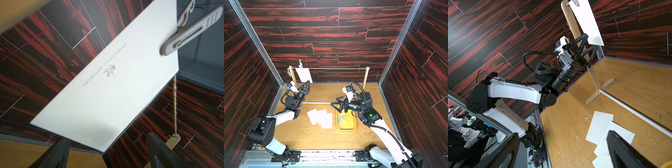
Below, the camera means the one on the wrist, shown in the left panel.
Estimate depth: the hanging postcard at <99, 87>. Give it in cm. 8.8 centimetres
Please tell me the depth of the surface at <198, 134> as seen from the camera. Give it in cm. 62.1 centimetres
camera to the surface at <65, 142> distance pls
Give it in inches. 3.0 inches
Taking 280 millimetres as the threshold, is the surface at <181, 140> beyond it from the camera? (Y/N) Y
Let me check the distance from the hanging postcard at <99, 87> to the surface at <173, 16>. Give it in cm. 9.5 centimetres
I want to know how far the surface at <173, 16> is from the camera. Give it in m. 0.095 metres
